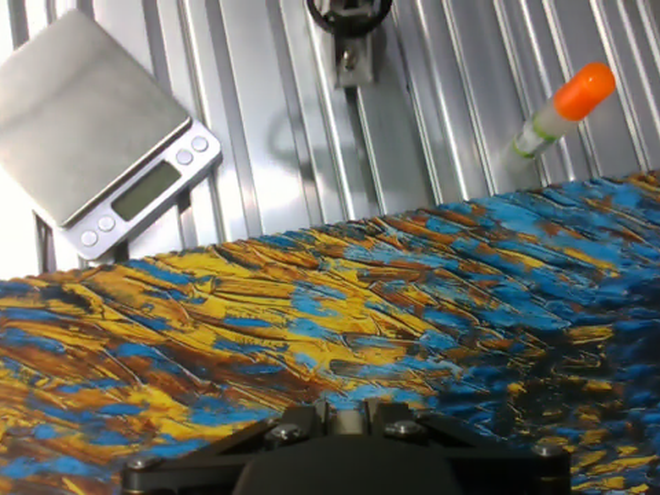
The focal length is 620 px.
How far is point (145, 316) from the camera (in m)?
0.360
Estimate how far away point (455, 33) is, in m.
0.440
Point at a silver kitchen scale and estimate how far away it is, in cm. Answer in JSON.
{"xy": [98, 143], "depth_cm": 36.2}
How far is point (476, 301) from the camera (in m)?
0.398
